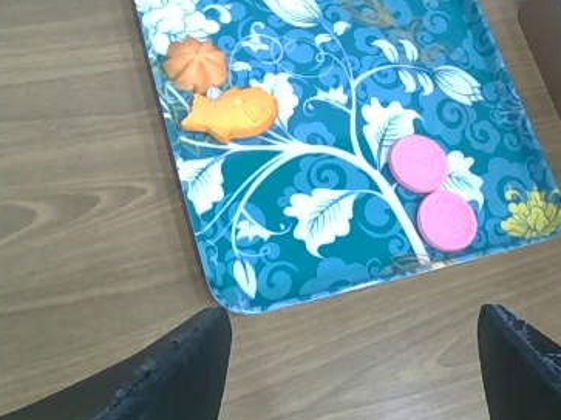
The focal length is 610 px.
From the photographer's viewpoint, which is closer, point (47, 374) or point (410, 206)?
point (47, 374)

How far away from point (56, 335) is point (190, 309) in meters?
0.07

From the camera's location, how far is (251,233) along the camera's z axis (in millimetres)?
384

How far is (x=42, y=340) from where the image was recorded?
343 millimetres

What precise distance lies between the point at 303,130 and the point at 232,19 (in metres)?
0.10

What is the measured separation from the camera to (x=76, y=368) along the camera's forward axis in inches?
13.41

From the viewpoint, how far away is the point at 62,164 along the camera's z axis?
38.4 cm

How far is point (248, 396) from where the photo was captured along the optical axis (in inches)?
13.76

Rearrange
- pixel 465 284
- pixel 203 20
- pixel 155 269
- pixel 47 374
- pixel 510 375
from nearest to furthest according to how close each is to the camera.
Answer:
pixel 510 375, pixel 47 374, pixel 155 269, pixel 465 284, pixel 203 20

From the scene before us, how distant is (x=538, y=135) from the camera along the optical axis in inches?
18.25

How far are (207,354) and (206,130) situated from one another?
11.19 inches

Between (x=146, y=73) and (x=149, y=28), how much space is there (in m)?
0.03

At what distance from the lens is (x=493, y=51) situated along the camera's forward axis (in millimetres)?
468

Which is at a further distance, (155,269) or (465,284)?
(465,284)

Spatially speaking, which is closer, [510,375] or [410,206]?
[510,375]

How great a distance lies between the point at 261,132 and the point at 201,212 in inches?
2.69

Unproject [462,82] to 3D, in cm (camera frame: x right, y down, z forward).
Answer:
(14.2, -9.9, 46.3)

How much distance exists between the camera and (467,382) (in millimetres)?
375

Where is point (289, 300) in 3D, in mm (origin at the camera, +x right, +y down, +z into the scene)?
(6, 54, 360)

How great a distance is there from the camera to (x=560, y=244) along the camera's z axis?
1.405 ft

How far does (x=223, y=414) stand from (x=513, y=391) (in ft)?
0.85

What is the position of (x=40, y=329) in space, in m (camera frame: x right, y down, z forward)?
(-0.130, 0.066, 0.345)

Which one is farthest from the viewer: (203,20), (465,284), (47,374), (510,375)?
(203,20)
